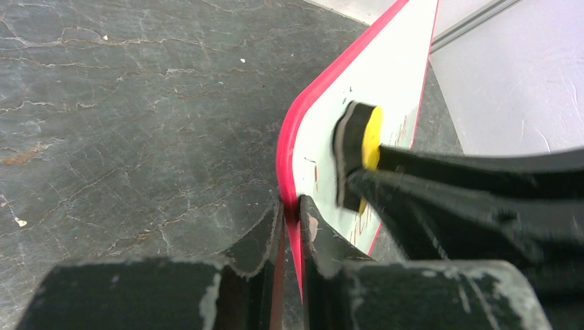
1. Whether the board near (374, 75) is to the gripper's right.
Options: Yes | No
Yes
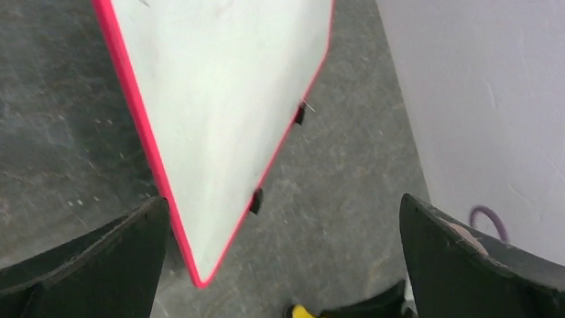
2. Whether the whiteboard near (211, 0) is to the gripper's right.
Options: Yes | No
No
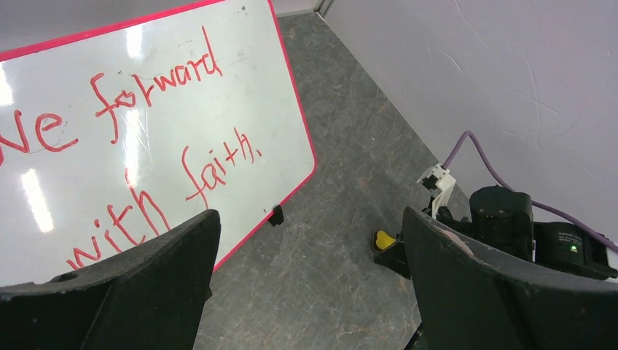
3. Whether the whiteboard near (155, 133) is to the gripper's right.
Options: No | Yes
No
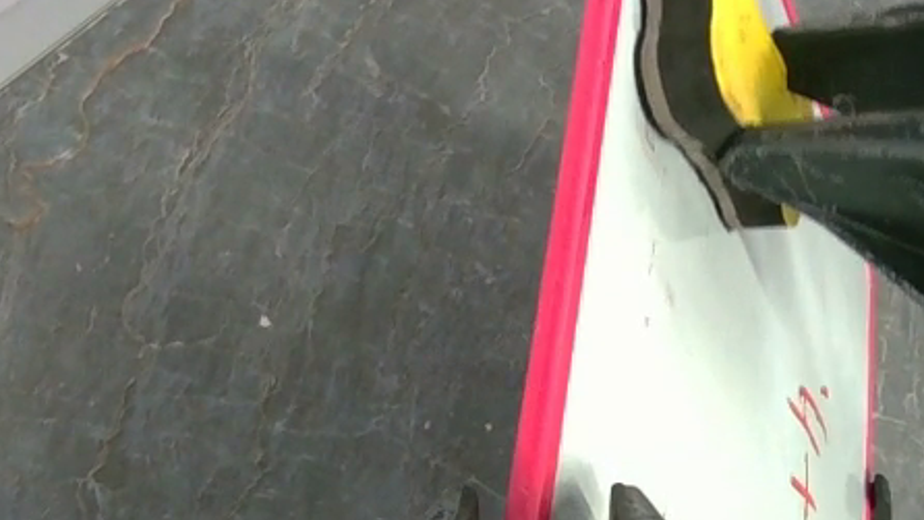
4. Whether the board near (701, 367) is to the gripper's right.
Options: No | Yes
Yes
